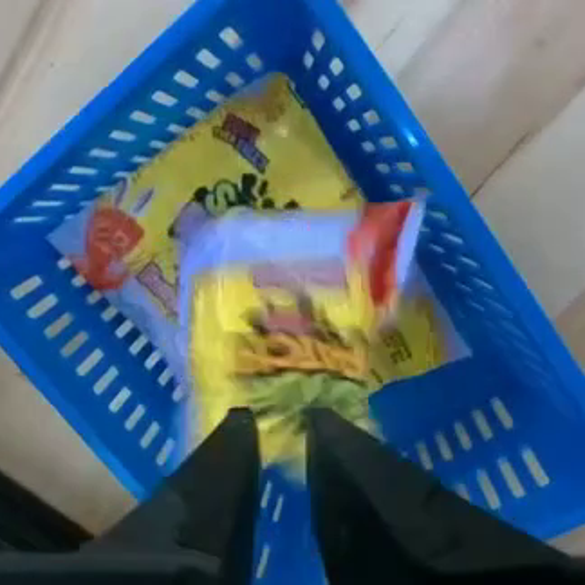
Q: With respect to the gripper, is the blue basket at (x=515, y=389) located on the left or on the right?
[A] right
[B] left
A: A
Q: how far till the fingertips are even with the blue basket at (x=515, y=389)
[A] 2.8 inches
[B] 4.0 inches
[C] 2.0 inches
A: A
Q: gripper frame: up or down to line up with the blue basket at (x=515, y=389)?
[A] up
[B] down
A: B
